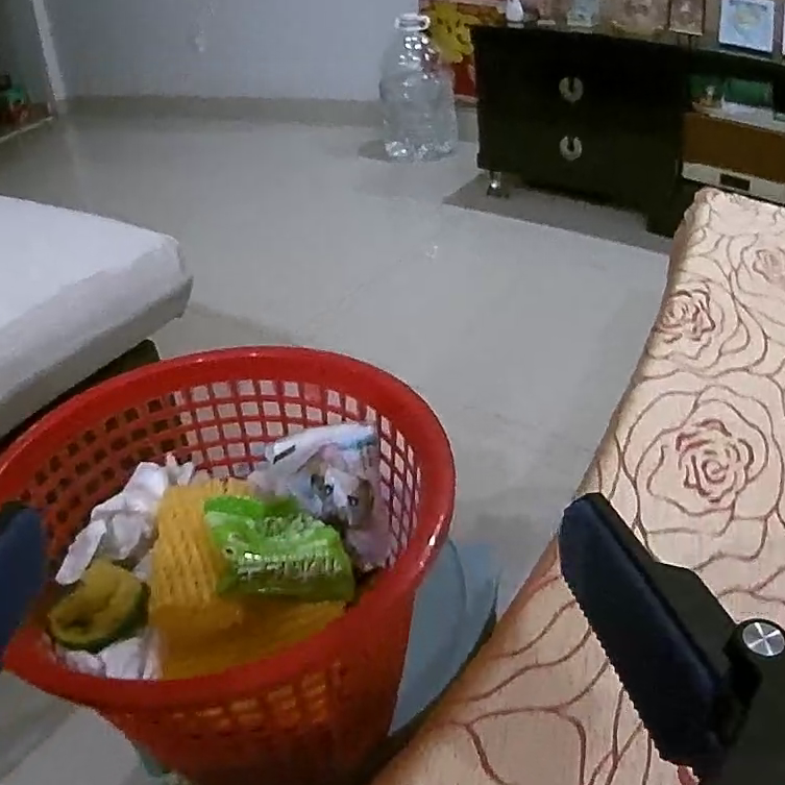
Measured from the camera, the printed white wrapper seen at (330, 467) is 294 mm away.
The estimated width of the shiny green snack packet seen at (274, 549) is 60 mm.
